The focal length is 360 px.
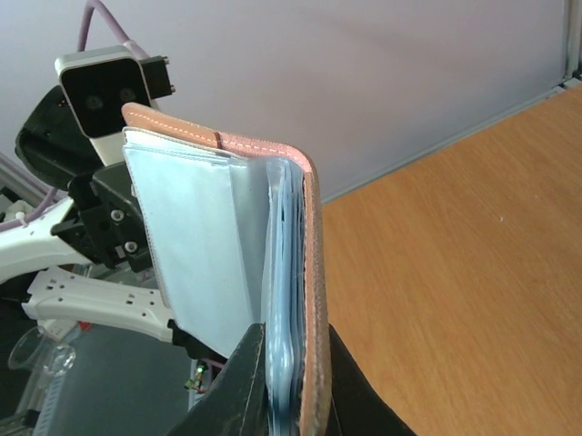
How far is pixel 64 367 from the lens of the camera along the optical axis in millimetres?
767

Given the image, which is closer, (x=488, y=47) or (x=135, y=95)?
(x=135, y=95)

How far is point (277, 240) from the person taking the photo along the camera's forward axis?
8.7 centimetres

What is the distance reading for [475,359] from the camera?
1.427 ft

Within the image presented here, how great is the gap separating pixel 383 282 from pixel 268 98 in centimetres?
37.5

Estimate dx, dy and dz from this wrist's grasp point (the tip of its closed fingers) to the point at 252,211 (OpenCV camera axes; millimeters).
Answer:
(-12, -35, 18)

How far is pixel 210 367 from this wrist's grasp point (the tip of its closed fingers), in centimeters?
53.8

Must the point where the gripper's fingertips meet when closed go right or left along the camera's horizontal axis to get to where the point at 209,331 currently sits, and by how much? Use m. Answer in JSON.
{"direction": "left", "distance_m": 0.035}

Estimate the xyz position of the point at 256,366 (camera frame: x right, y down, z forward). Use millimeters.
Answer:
(-6, 29, 69)

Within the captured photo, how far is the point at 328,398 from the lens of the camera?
6.0 cm

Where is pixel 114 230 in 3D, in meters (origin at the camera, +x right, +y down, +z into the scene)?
(-0.115, 0.010, 0.234)

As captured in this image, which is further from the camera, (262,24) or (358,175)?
(358,175)

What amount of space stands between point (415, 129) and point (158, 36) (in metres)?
0.504

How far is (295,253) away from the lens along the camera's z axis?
0.083 m

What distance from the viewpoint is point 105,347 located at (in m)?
0.759

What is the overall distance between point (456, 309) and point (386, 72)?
1.378 ft

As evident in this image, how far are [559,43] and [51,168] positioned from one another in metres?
0.826

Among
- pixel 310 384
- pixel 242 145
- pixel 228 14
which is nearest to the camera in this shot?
pixel 310 384

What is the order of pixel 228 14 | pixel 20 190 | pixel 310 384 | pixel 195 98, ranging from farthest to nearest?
1. pixel 20 190
2. pixel 195 98
3. pixel 228 14
4. pixel 310 384

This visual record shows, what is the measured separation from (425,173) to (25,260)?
0.621 meters

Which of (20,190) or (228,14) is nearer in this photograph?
(228,14)

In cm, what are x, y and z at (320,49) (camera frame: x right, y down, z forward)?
(5.4, -28.0, 59.9)

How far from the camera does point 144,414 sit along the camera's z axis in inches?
23.75

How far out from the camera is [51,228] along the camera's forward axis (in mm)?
347

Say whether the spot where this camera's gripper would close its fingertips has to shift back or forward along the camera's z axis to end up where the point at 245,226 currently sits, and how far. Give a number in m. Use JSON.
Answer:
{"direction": "forward", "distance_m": 0.022}

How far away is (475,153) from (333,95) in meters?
0.276

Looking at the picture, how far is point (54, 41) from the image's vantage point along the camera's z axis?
53.5 cm
